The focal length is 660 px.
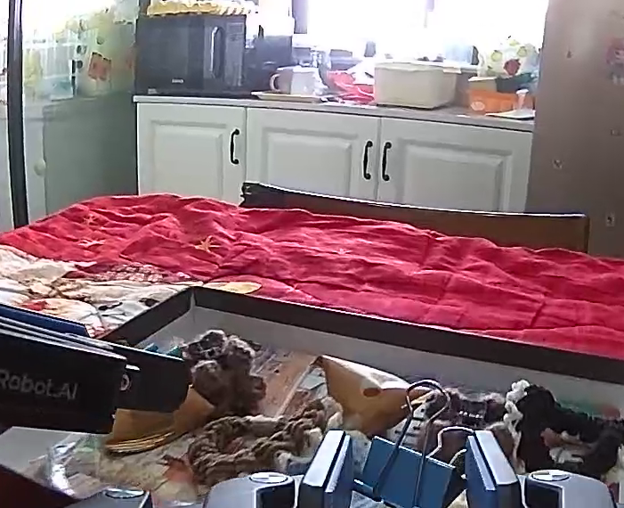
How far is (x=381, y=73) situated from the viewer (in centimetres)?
195.5

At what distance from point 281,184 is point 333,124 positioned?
0.847ft

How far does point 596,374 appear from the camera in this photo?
13.72 inches

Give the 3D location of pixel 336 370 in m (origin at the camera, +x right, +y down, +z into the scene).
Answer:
(0.011, 0.057, 0.324)

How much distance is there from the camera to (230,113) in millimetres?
2104

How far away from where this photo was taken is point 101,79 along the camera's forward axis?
2.29m

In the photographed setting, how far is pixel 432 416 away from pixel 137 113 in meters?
2.16

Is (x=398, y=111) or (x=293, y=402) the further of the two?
(x=398, y=111)

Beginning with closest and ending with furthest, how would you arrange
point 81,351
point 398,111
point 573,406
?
point 81,351 < point 573,406 < point 398,111

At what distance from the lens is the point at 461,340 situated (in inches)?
14.89

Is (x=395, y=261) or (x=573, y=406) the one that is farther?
(x=395, y=261)

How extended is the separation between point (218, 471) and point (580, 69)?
130.2 cm

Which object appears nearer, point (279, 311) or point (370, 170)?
point (279, 311)

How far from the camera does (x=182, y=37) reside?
7.045 feet

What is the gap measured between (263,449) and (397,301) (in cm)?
27.0

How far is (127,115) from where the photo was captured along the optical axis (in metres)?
2.42

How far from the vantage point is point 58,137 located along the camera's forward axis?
2186 millimetres

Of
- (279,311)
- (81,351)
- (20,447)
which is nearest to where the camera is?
(81,351)

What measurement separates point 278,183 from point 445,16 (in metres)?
0.83

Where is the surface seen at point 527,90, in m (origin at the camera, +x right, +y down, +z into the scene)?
(0.624, -0.490, 1.850)

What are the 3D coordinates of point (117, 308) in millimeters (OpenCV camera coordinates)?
(-152, 41, 502)

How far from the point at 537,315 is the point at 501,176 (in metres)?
1.37

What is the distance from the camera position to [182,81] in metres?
2.20
